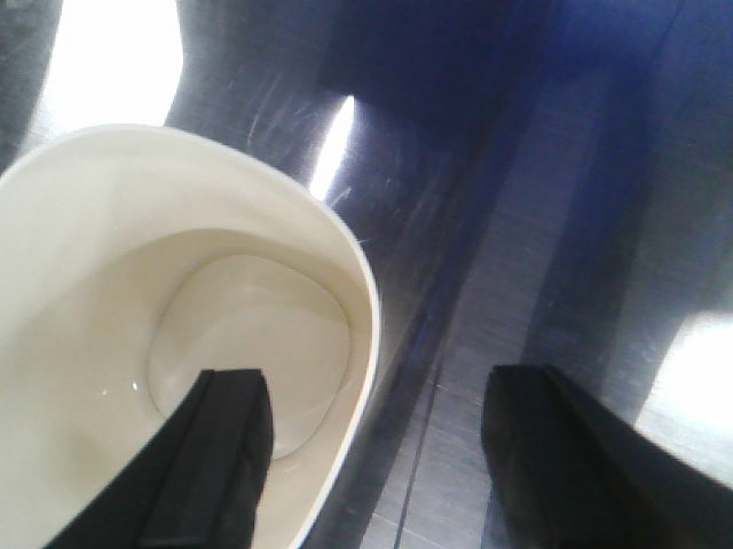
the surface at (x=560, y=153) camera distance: 29.3 cm
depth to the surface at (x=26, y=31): 32.4 cm
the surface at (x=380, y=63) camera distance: 30.8 cm
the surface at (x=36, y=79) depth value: 31.8 cm
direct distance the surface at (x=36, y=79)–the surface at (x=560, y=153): 28.9 cm
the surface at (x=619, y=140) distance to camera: 29.3 cm
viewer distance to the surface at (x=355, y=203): 29.4 cm
